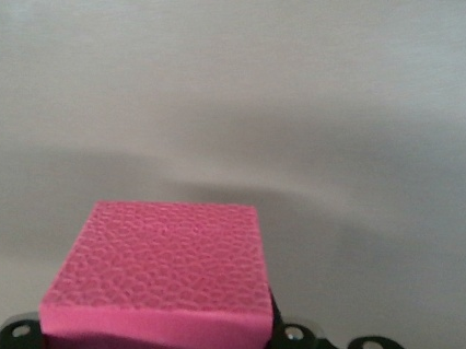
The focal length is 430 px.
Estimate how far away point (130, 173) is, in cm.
24.0
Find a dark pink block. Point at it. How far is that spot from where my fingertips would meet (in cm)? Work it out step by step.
Where the fingertips would meet: at (170, 305), depth ≈ 16.4 cm
Dark pink block: at (155, 306), depth ≈ 10.8 cm
Forward = object depth - fingertip depth = 10.8 - 16.4 = -5.6 cm
Right of the fingertips ≈ 0.0 cm
Down from the fingertips ≈ -2.1 cm
Straight-line distance = √(forward² + right² + down²) = √((-5.6)² + 0.0² + (-2.1)²) = 6.0 cm
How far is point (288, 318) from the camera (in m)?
0.255
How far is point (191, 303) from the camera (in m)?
0.110
